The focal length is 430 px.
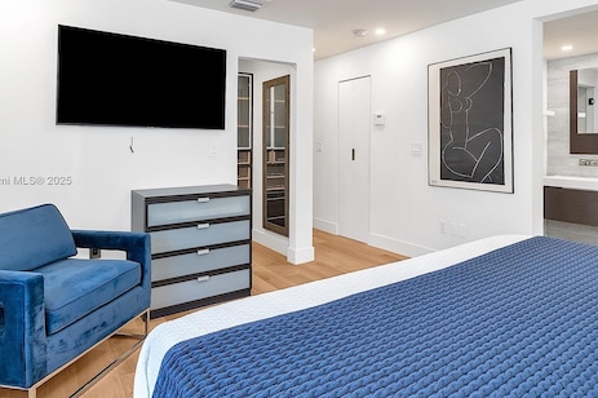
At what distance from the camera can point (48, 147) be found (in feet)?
10.5

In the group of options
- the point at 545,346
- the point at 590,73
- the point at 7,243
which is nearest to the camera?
the point at 545,346

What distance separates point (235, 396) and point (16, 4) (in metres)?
3.28

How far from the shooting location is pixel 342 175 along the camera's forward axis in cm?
575

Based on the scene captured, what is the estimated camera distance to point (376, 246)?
17.0ft

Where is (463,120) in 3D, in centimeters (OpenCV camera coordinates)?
(156, -74, 401)

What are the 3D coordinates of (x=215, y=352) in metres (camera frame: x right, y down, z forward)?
(-0.20, 0.37, 1.07)

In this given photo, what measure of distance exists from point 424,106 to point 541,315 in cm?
348

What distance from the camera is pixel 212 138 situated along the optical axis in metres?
3.86

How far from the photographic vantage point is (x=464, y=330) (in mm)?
1171

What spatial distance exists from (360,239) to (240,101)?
91.1 inches

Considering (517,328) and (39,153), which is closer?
(517,328)

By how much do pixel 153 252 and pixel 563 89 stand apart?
487cm

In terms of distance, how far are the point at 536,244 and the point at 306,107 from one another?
9.26 ft

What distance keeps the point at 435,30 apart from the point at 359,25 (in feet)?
2.53

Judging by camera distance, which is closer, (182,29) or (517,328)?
(517,328)

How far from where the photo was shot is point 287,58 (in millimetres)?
4240

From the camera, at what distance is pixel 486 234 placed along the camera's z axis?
3.92 meters

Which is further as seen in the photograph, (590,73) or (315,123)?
(315,123)

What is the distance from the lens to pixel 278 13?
385 cm

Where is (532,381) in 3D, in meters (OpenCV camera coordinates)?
(0.49, 0.38, 0.91)

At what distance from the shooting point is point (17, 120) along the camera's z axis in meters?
3.07

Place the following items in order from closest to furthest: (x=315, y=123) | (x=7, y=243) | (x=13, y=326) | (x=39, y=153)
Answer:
1. (x=13, y=326)
2. (x=7, y=243)
3. (x=39, y=153)
4. (x=315, y=123)
